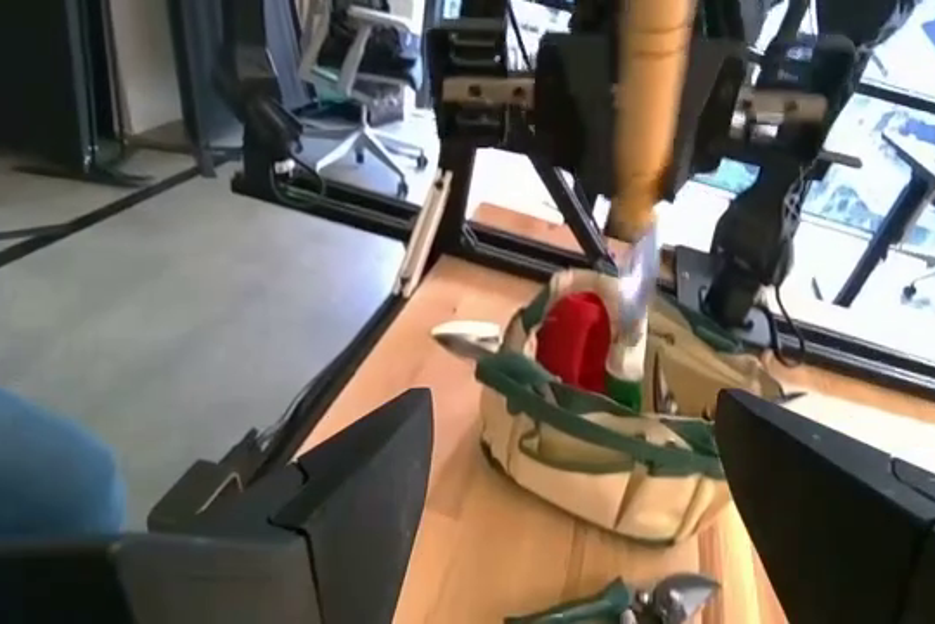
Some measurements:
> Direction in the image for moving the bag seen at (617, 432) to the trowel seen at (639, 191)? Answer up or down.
up
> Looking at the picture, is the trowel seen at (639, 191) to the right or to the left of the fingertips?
right
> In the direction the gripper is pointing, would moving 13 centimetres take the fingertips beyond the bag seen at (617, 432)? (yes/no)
no
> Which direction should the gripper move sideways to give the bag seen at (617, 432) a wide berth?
left
